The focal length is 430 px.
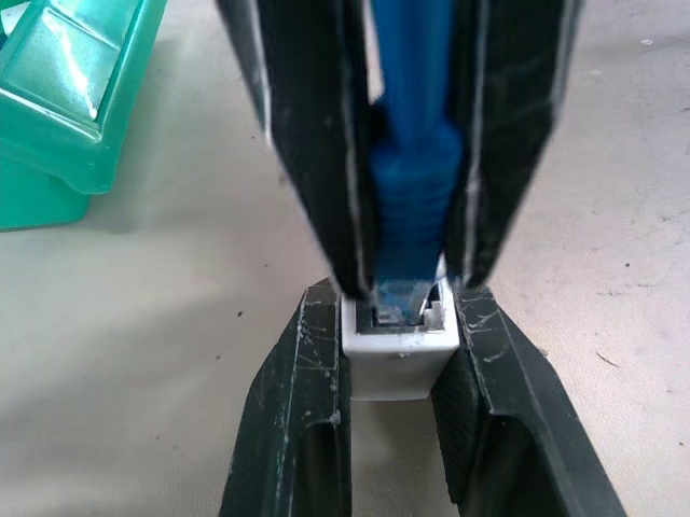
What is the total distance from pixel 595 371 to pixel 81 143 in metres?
0.122

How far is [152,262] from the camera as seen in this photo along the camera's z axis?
109 millimetres

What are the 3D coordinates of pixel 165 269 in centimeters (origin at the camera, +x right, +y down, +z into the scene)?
(-4.5, 0.2, 10.7)

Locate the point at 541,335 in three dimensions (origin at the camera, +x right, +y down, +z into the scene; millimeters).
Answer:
(42, 16, 90)

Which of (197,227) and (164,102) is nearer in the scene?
(197,227)

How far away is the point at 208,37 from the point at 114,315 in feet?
0.376

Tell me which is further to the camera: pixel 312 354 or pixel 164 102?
pixel 164 102

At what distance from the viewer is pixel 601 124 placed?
0.119 m

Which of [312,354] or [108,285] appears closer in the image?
[312,354]

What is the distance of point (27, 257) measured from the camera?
114 millimetres

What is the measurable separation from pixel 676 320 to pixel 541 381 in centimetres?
4.9

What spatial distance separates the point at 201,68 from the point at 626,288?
14.7cm

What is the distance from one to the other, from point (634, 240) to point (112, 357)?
4.88 inches

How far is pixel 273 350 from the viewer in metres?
0.070

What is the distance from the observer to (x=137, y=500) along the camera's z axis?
8.1 centimetres

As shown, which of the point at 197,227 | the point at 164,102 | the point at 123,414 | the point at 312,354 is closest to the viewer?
the point at 312,354

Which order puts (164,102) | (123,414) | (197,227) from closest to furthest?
(123,414) → (197,227) → (164,102)

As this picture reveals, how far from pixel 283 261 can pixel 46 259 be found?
6.5 centimetres

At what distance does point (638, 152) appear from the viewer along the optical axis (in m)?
0.112

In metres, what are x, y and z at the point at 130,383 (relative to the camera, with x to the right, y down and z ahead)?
(-0.046, 0.027, 0.093)

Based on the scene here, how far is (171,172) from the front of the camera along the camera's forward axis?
4.92 inches

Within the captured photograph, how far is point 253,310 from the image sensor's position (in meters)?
0.098

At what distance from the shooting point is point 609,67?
0.130 metres
